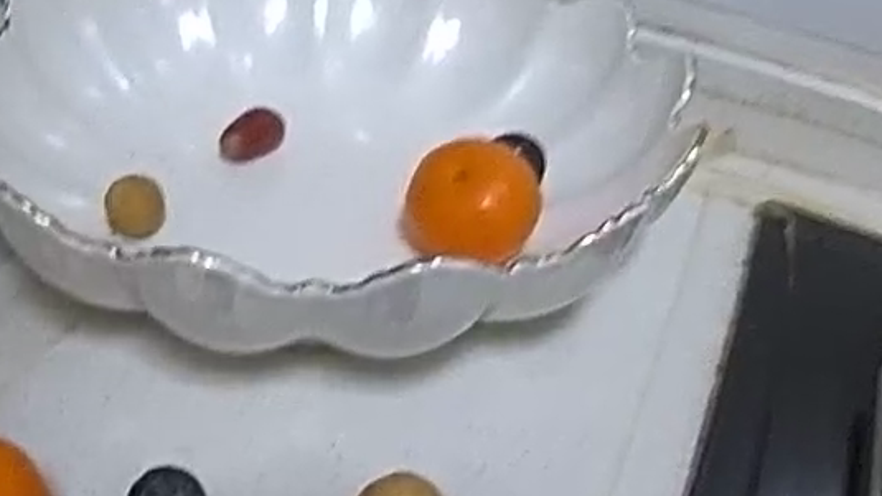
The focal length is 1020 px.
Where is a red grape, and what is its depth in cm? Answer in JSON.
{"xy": [251, 134], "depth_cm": 41.1}
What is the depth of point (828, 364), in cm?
32.6
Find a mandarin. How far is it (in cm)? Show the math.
Position in the image: (469, 200)
Edge pixels: (404, 189), (542, 205)
Apparent size = √((542 − 404)² + (205 − 189)²) = 139 px
Actual size ≈ 4.8 cm
Distance from the camera = focal length × actual size / apparent size = 1020 × 4.8 / 139 = 35.2 cm
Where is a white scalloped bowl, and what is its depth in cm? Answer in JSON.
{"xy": [37, 89], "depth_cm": 40.3}
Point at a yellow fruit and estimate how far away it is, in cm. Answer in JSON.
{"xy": [136, 205], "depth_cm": 36.5}
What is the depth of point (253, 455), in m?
0.301
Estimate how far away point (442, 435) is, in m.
0.307
